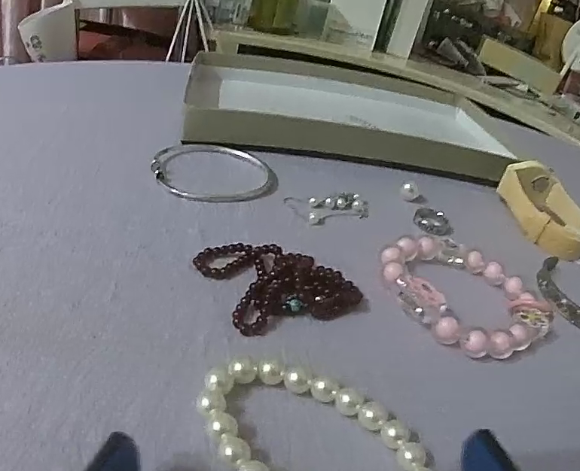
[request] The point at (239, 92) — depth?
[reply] roughly 423 millimetres
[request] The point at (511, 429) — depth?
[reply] roughly 150 millimetres
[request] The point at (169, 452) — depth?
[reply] roughly 123 millimetres
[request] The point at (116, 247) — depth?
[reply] roughly 201 millimetres
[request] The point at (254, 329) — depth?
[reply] roughly 170 millimetres
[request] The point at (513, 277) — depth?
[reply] roughly 221 millimetres
